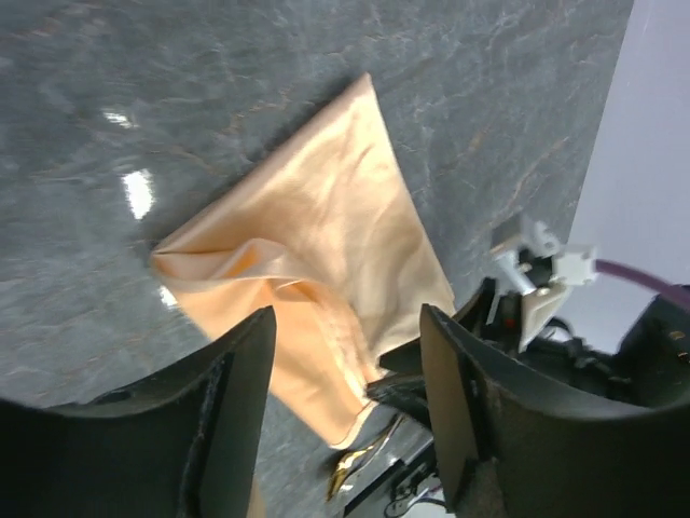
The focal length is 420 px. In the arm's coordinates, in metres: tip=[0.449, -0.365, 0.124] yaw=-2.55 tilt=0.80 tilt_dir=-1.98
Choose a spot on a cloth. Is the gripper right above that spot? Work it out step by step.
Cloth: at (317, 237)
Where the gripper would land: (216, 226)
Gap right in the image ≈ 0.066 m
Gap up in the image ≈ -0.026 m
Image right, in the arm's axes = (cos(yaw), sin(yaw)) = (cos(-2.55), sin(-2.55)) = (-0.830, -0.558)
Image up, in the arm's axes = (-sin(yaw), cos(yaw)) = (0.558, -0.830)
Move = gap right × image right + gap up × image up = 0.066 × (-0.830, -0.558) + (-0.026) × (0.558, -0.830) = (-0.069, -0.015) m
New position = tip + move = (0.449, -0.365) + (-0.069, -0.015) = (0.380, -0.380) m
Length of the move = √((-0.069)² + (-0.015)²) = 0.071 m
Lined up (within 0.02 m)? 0.071 ≥ 0.02, so no
